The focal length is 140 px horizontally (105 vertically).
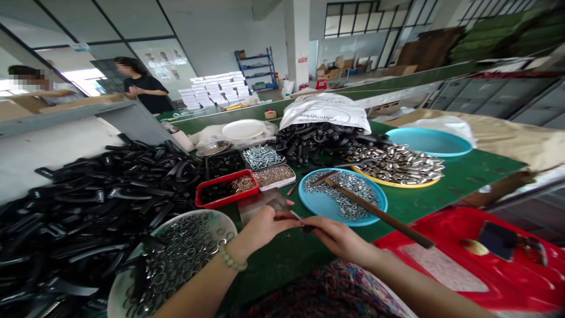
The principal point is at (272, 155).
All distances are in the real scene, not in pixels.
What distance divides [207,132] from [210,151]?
6.54 inches

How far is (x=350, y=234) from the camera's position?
23.8 centimetres

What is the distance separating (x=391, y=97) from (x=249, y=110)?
1777 millimetres

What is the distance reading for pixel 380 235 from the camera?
35.5 centimetres

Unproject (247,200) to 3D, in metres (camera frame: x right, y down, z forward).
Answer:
(-0.085, 0.201, 0.452)

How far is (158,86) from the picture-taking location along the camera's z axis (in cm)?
190.4

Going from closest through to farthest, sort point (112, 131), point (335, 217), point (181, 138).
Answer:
point (335, 217) → point (112, 131) → point (181, 138)

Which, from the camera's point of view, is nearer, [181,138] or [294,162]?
[294,162]

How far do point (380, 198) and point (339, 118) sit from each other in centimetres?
43.6

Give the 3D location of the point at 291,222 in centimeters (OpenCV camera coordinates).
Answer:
(3.5, 17.2, 25.7)

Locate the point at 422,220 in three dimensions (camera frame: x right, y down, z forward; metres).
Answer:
(0.769, 0.448, 0.691)

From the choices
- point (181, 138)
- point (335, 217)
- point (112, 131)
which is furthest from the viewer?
point (181, 138)

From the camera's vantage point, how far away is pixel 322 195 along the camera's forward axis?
0.447 m

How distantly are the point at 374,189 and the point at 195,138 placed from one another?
38.16 inches

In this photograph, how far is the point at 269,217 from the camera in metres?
0.264

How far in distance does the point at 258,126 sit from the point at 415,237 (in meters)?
0.854

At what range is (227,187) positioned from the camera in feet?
1.562

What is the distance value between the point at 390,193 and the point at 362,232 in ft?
0.629

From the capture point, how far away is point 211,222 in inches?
16.18

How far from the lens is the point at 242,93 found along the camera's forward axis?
2.155 metres

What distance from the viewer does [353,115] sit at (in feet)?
1.937

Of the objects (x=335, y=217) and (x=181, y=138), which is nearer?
(x=335, y=217)
